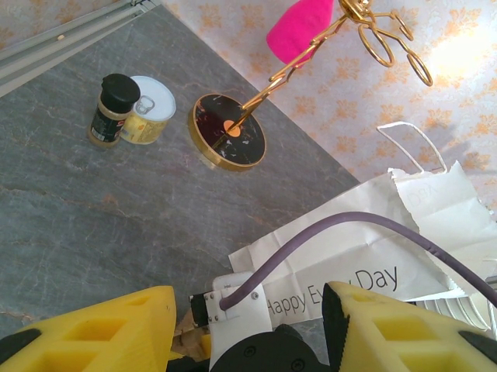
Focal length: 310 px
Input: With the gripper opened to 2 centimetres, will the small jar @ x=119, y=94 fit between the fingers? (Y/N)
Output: N
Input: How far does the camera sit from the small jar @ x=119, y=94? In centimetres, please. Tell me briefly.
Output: Roughly 33.6 centimetres from the viewpoint.
